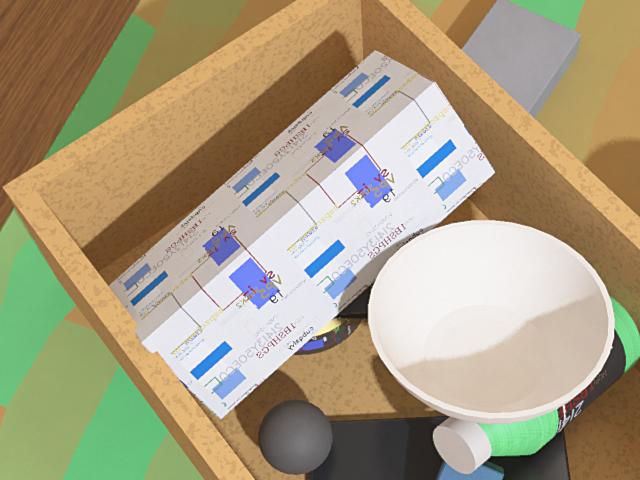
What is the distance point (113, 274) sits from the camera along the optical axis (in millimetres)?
750

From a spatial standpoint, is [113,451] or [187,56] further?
[187,56]

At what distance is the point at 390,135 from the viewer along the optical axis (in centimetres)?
60.2

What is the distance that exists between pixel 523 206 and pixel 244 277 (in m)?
0.193

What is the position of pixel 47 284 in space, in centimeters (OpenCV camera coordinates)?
(-17.9, 2.9, 75.2)

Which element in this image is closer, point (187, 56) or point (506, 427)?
point (506, 427)

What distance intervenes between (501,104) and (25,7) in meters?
1.304

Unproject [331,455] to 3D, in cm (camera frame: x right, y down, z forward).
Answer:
(0.7, 12.7, 67.5)

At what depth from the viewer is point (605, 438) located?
678mm

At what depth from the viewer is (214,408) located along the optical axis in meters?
0.622

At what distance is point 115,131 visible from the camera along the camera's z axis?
661mm

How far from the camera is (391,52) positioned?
2.378ft

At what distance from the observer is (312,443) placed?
64.2cm

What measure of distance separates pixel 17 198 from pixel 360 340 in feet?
0.740

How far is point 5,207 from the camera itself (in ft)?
5.326

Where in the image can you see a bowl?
(491, 321)

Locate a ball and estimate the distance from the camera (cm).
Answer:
[295, 437], 64.0 cm

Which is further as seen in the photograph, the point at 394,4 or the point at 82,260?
the point at 394,4

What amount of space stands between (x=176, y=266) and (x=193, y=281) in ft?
0.080
